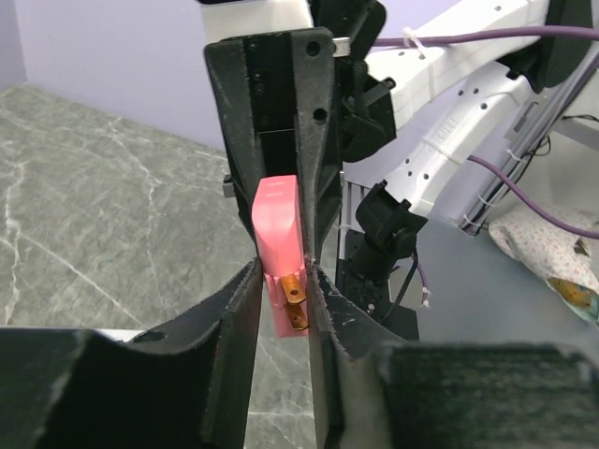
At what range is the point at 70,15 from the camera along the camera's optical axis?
0.688 meters

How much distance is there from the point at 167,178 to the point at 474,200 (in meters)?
0.630

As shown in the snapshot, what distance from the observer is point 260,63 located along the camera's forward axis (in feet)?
0.631

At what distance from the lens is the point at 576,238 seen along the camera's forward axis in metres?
0.703

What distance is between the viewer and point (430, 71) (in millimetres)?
334

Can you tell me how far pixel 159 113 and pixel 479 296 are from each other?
72.3 centimetres

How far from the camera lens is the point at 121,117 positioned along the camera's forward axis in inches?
29.76

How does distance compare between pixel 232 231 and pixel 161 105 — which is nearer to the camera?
pixel 232 231

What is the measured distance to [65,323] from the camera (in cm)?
38.0

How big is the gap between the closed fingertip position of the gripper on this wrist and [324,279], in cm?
3.1

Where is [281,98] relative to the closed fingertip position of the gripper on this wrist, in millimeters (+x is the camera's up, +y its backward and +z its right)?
(85, -43, -3)

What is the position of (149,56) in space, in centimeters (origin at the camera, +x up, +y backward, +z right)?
(33.3, -71.0, -29.1)

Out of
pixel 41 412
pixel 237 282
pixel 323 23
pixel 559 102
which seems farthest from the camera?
pixel 559 102

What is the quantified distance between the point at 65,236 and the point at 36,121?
324 mm

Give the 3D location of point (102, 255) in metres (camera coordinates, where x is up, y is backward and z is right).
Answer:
(-0.037, -0.464, -0.249)

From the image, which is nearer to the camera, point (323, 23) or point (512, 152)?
point (323, 23)

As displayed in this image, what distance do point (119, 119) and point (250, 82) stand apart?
26.39 inches

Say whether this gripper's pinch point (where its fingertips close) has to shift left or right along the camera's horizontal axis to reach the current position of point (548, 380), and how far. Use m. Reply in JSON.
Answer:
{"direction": "right", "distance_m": 0.028}

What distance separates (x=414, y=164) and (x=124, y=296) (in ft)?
1.279

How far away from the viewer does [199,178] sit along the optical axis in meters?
0.665

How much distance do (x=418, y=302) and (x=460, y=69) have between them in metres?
0.348

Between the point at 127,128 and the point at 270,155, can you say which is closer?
the point at 270,155

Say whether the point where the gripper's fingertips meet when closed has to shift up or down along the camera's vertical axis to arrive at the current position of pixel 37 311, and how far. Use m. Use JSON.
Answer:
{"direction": "down", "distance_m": 0.072}

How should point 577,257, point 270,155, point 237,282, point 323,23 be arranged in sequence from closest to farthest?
point 237,282, point 270,155, point 323,23, point 577,257

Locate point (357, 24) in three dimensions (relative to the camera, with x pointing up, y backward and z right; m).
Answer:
(0.145, -0.261, 0.043)

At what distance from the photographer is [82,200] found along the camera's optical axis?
1.740 ft

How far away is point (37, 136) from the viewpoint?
0.621m
